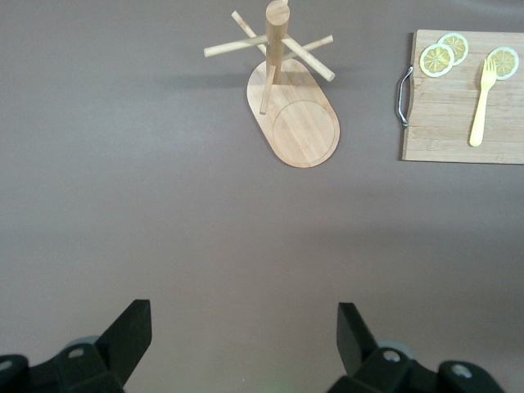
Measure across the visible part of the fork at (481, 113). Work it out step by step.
Real span ~ 16.2 cm
Edge pixels: (476, 146), (492, 58)
Apparent span = sqrt((492 - 476)**2 + (146 - 58)**2) = 89 px
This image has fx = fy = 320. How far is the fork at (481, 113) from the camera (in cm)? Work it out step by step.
Depth = focal length * real span / apparent span = 320 * 16.2 / 89 = 58.2 cm
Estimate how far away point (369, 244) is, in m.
0.655
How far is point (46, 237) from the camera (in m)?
0.654
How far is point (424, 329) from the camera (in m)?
0.683
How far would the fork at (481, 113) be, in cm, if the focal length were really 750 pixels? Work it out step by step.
Depth = focal length * real span / apparent span = 750 * 16.2 / 89 = 136.5 cm
